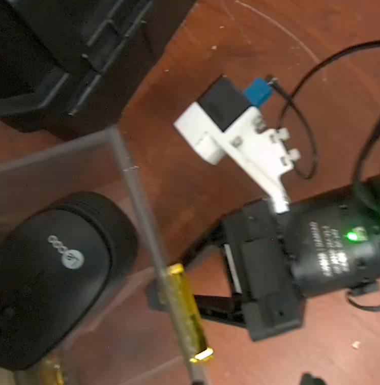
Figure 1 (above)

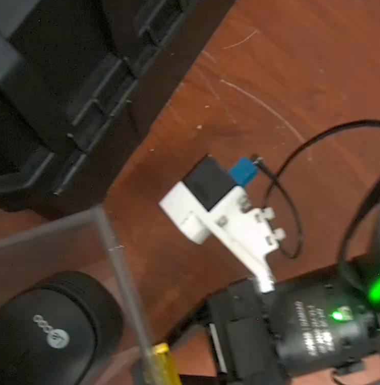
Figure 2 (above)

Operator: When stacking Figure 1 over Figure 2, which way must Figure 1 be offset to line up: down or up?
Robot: down
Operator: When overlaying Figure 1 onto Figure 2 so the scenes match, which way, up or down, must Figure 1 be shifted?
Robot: down
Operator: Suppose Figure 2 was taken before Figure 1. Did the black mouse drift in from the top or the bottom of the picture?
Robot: the bottom
